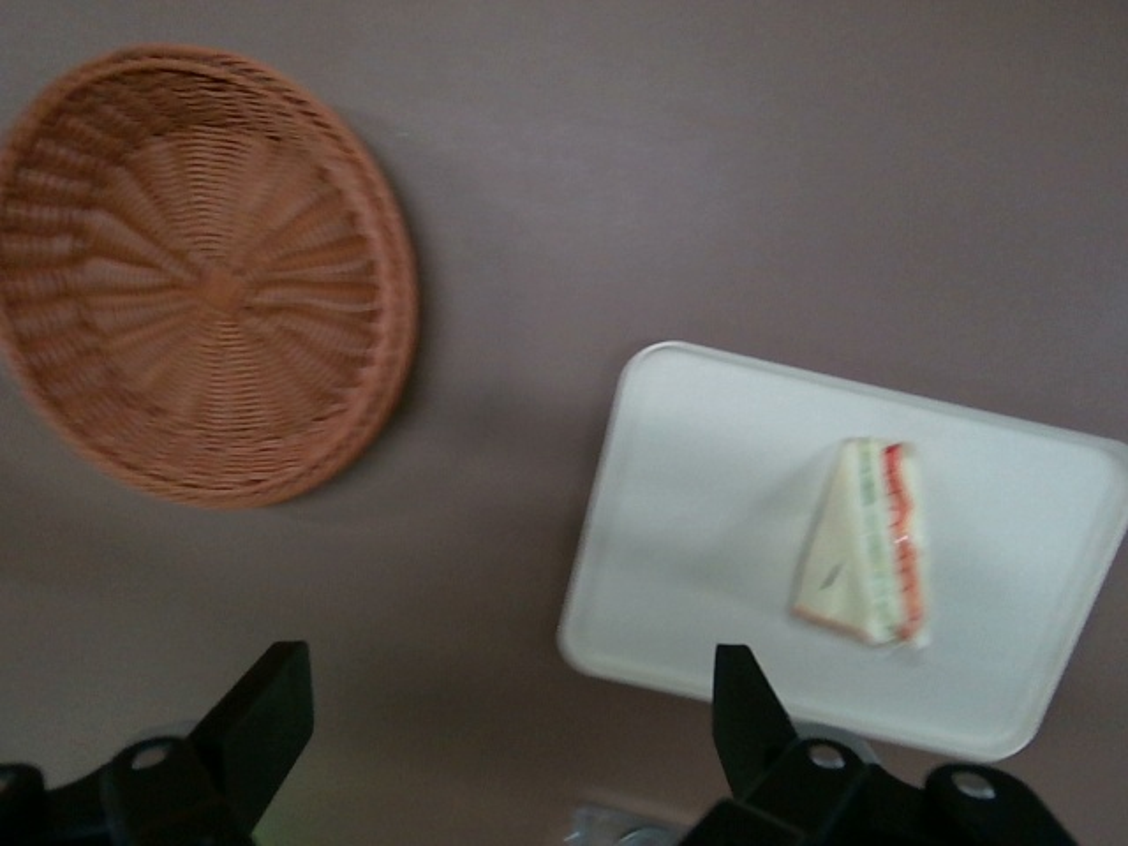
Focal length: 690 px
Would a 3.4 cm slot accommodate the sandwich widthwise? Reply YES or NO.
NO.
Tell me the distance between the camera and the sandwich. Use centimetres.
45.9 cm.
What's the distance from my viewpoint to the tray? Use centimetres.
51.3 cm.
